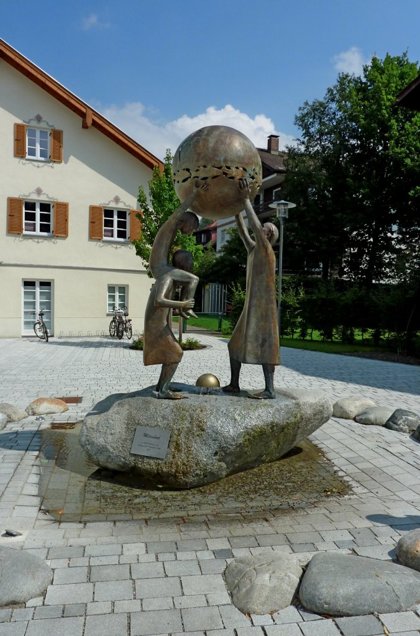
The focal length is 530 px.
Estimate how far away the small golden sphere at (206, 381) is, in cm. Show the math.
Opposite edges: (195, 383), (219, 381)
True span ≈ 28.3 cm
Span in pixels = √((219 - 195)² + (383 - 381)²) = 24 px
Distance = focal length · true span / span in pixels = 530 · 28.3 / 24 = 625.0 cm
